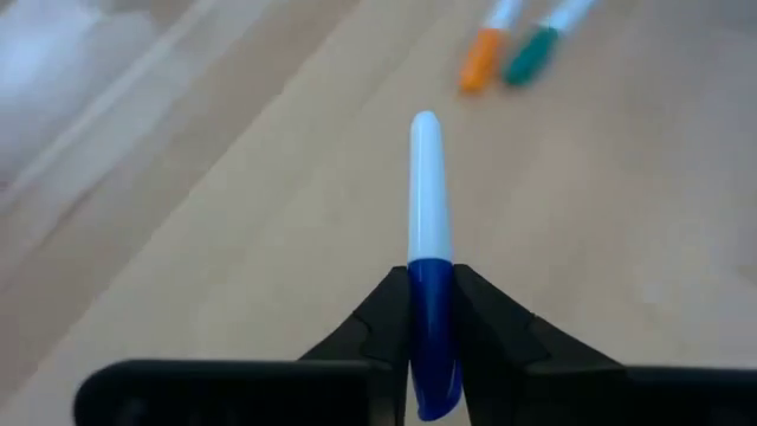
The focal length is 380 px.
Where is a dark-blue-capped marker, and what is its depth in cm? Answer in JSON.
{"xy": [438, 378], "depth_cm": 8.3}
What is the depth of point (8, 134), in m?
0.210
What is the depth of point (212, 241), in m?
0.185
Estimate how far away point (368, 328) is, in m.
0.067
